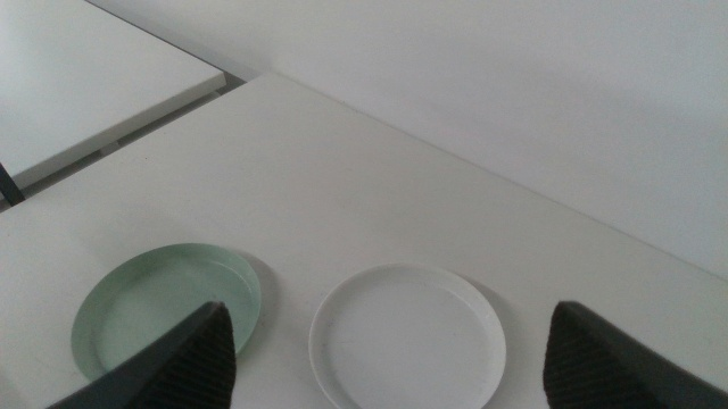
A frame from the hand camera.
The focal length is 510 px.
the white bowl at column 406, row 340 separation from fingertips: 16.5 in.
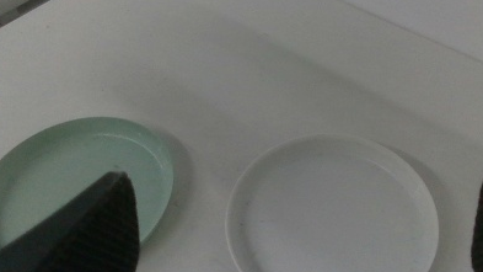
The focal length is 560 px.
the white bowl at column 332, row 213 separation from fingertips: 16.7 in.
